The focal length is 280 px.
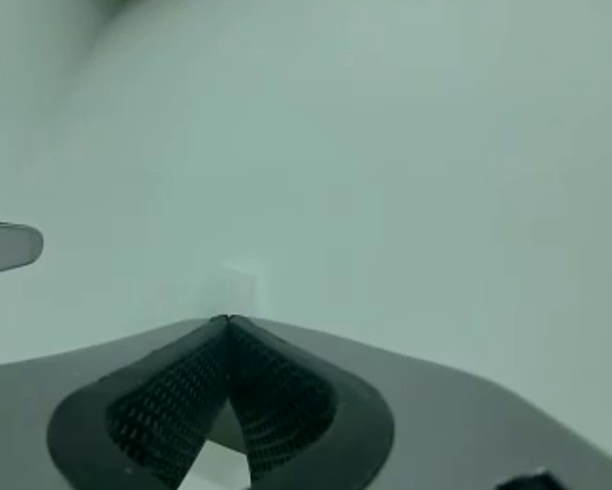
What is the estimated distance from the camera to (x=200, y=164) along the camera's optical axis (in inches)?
20.29

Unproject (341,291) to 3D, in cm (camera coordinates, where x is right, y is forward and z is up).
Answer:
(4.9, 40.5, -6.3)

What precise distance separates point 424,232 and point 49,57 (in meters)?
1.46

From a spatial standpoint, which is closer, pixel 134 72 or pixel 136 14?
pixel 134 72

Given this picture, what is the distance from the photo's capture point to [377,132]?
0.47 metres

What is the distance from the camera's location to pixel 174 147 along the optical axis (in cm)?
54.5

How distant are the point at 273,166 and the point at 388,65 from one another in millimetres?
319

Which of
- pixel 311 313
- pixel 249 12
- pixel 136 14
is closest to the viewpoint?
pixel 311 313

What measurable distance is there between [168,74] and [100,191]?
15.24 inches

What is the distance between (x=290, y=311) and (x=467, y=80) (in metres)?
0.52

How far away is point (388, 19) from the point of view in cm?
54.4

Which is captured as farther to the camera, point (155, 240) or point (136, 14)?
point (136, 14)

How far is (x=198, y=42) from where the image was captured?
2.149ft

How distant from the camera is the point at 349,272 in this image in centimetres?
41.0

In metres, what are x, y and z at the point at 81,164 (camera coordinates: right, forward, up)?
(-0.609, 0.604, 0.199)

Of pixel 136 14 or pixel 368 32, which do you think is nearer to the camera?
pixel 368 32

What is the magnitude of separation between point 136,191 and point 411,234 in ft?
1.74

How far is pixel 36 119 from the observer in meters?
0.74

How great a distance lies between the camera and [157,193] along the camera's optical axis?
51.7 centimetres

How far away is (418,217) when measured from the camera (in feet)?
1.36

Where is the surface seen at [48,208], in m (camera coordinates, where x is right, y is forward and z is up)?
(-0.705, 0.585, 0.070)

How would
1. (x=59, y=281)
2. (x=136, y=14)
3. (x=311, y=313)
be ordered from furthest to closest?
(x=136, y=14)
(x=59, y=281)
(x=311, y=313)

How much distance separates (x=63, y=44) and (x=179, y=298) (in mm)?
1289
